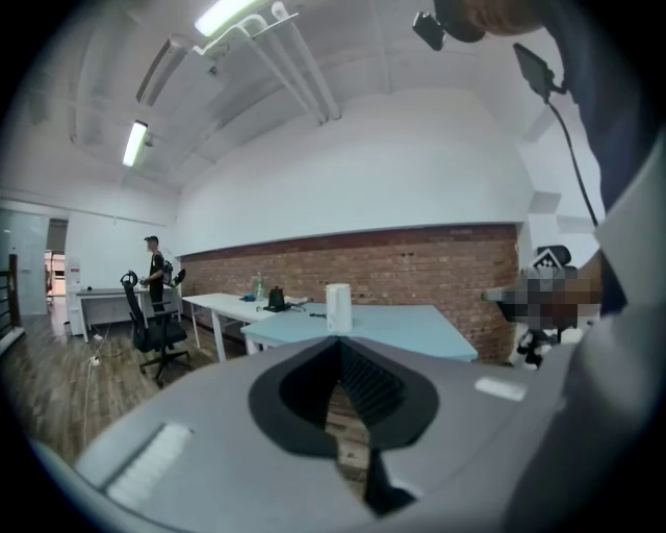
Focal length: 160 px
(1) I'd like the distance from the camera to the point at (472, 248).
Solution: 3 ft
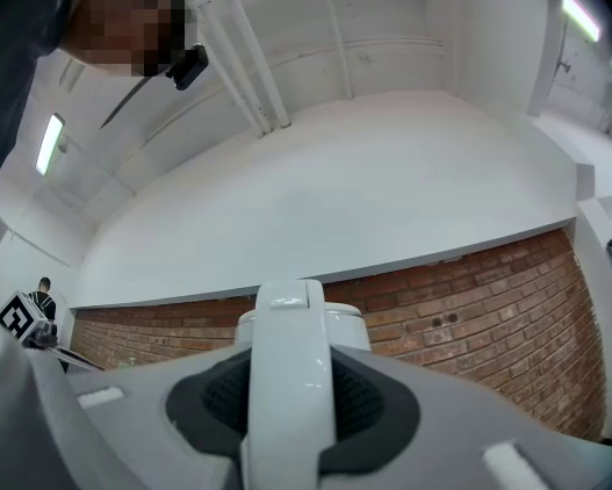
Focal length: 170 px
(2) I'd like the distance from the camera to the point at (336, 223).
Solution: 2 ft
